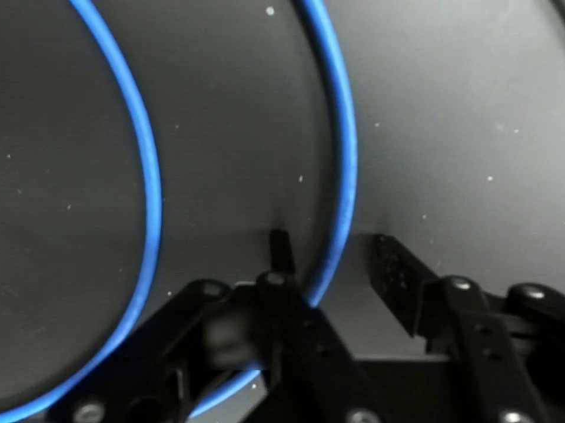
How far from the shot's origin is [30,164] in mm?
163

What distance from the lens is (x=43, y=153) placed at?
16.2 cm

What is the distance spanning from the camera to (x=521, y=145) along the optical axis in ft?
0.537

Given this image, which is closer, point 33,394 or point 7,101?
point 7,101

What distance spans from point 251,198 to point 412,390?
0.097 metres

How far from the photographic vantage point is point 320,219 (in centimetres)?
17.0

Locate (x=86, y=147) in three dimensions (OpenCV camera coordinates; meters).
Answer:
(-0.075, -0.025, 0.162)

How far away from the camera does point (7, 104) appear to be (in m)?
0.157

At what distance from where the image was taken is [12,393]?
0.193 meters

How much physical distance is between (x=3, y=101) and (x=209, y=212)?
8.7 cm

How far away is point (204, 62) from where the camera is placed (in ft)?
0.506

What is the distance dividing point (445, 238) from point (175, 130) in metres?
0.113

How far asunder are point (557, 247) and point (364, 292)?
0.249 feet

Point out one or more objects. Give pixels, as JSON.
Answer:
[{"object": "cable", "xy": [347, 147]}]

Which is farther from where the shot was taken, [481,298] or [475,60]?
[475,60]

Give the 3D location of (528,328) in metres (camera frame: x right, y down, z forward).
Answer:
(0.063, 0.030, 0.114)

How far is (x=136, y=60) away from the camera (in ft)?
0.504
